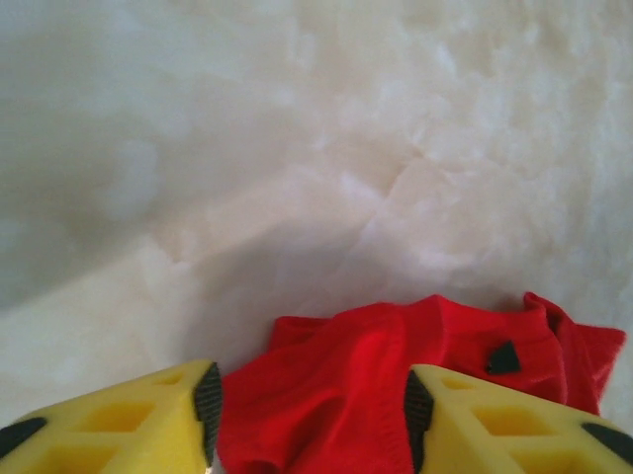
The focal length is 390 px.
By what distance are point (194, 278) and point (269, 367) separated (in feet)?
0.132

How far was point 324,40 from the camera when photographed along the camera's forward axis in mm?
157

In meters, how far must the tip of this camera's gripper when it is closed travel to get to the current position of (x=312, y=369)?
0.035

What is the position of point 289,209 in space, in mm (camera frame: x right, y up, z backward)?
(-8, 12, -153)

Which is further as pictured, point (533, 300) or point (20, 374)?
point (533, 300)

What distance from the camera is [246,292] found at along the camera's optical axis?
0.146m

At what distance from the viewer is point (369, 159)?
6.74 inches

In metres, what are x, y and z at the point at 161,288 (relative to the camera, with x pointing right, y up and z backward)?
(-0.050, -0.016, -0.130)

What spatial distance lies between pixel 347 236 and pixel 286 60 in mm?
74

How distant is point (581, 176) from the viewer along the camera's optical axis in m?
0.265

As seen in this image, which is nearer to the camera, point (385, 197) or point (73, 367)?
point (73, 367)

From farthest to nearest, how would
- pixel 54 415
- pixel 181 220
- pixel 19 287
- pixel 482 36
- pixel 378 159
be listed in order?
pixel 482 36 > pixel 378 159 > pixel 181 220 > pixel 19 287 > pixel 54 415

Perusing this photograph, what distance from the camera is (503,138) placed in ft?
0.718

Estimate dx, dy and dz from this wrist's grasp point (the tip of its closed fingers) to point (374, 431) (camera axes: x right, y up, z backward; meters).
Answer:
(0.020, -0.028, -0.032)

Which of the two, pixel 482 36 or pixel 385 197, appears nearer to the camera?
pixel 385 197

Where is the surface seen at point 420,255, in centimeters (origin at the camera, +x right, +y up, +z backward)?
(5.4, -0.7, -19.1)

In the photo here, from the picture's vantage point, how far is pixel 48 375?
0.115 m

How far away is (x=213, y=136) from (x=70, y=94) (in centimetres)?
4.4

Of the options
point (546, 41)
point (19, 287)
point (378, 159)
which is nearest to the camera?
point (19, 287)

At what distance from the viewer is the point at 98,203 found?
0.119m

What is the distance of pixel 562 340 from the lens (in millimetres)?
223

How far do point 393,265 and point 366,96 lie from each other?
7.7 centimetres

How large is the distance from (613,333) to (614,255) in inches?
3.24

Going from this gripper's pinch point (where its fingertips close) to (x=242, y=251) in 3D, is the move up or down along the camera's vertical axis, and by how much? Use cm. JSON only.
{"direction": "up", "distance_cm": 3.0}

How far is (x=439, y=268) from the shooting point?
0.198 m

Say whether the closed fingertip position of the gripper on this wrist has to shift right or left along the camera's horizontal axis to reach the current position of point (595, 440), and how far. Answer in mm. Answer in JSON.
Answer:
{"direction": "right", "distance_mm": 43}

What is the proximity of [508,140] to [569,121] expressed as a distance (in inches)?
2.67
